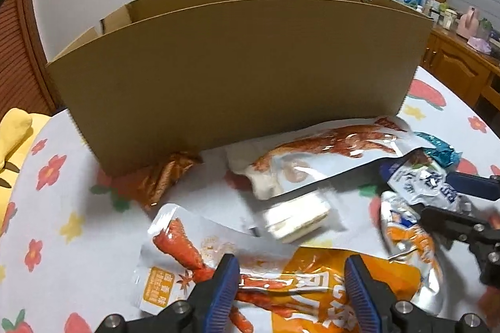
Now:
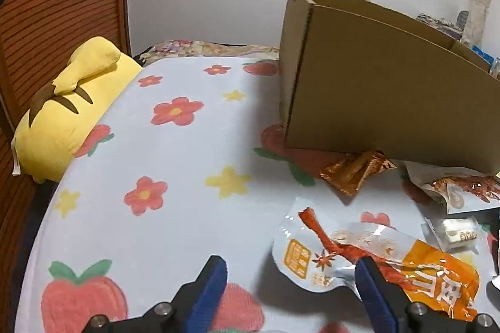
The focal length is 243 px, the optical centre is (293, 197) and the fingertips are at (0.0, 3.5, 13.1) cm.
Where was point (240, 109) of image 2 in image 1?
[88, 151]
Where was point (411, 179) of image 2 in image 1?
[230, 166]
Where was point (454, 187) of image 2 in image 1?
[292, 155]
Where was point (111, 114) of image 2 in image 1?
[16, 190]
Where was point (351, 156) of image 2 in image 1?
[153, 168]
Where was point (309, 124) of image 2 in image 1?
[111, 152]
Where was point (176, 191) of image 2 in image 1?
[46, 245]
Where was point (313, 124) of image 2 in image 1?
[114, 151]
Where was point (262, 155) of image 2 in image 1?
[94, 193]
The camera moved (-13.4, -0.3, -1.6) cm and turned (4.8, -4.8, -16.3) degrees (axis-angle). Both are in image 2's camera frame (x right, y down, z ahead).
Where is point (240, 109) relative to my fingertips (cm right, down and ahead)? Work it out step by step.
In image 1: (88, 151)
Lens distortion: too large to triangulate
Depth by eye ≈ 23.4 cm
Right of the camera ≈ -5.5 cm
Down from the camera ≈ -9.1 cm
Offset = (right, down, depth) − fingertips = (-5.5, -9.1, 23.4) − (0.0, 3.5, 13.1) = (-5.5, -12.6, 10.3) cm
Between the fingers? no
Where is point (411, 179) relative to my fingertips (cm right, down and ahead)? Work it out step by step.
In image 1: (230, 166)
Lens distortion: too large to triangulate
Depth by eye ≈ 20.5 cm
Right of the camera ≈ 10.9 cm
Down from the camera ≈ -1.6 cm
Offset = (right, down, depth) − fingertips = (10.9, -1.6, 20.5) − (0.0, 3.5, 13.1) = (10.9, -5.1, 7.4) cm
Between the fingers? no
